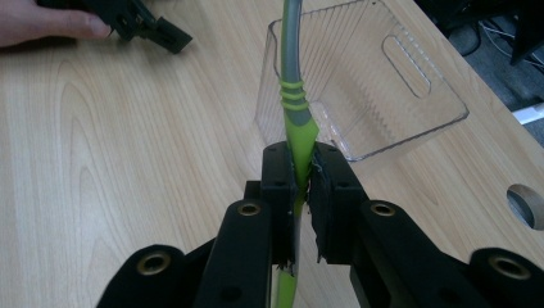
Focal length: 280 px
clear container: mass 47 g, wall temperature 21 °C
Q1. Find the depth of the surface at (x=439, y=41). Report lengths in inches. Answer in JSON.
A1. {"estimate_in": 15.7}

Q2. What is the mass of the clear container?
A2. 47 g

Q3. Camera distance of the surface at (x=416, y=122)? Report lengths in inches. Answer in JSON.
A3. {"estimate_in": 7.9}

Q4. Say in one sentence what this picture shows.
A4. Black gripper jaws hold a long green and grey object upright over a light wood-grain table, with a clear plastic container behind it.

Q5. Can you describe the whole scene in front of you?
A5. Your black gripper is closed around a slim green and grey handle-like object above a light wood-grain table. An empty-looking clear plastic container with ribbed sides sits behind it, and a person's hand is beside a black device at the top left. There is a round hole in the table on the right, and some cables are visible beyond the table's edge.

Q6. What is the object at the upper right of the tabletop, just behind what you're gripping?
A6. A clear plastic container

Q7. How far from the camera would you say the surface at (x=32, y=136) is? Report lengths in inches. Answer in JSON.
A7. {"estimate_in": 8.9}

